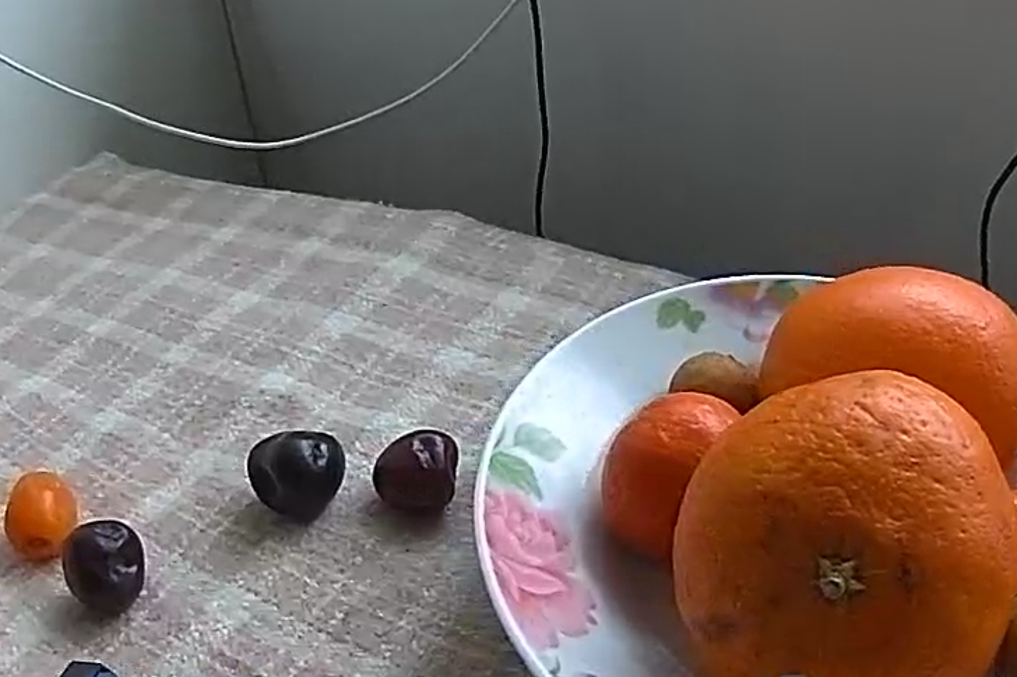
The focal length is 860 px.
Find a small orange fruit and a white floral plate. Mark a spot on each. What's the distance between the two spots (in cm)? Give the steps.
Small orange fruit: pixel (667, 439), depth ≈ 18.9 cm
White floral plate: pixel (588, 614), depth ≈ 18.3 cm
Gap in the image plane ≈ 4.3 cm
Depth gap = 18.9 - 18.3 = 0.6 cm
Straight-line distance = √(gap in the image plane² + depth gap²) = √(4.3² + 0.6²) = 4.3 cm
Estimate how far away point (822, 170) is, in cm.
36.8
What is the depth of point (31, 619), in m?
0.23
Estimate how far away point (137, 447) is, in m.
0.28
